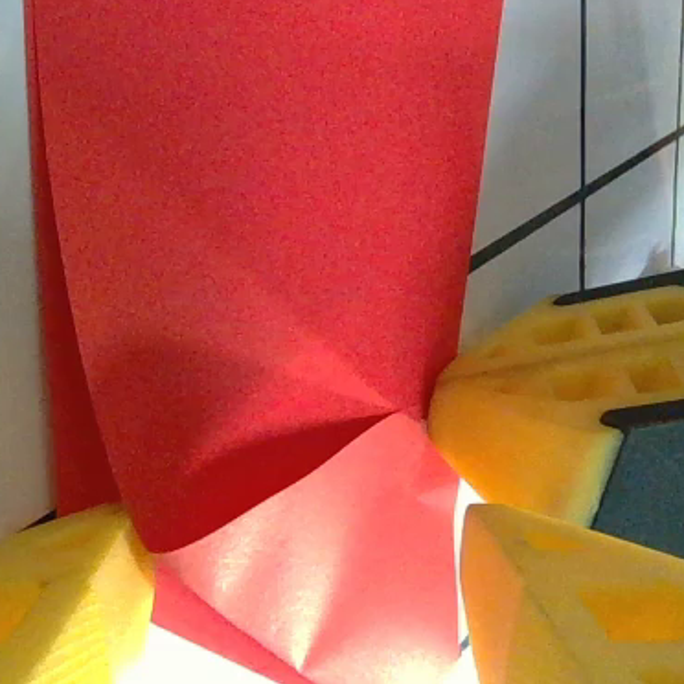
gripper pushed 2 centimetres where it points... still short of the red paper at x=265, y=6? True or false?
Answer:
true
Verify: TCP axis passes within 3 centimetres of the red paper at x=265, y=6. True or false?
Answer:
false
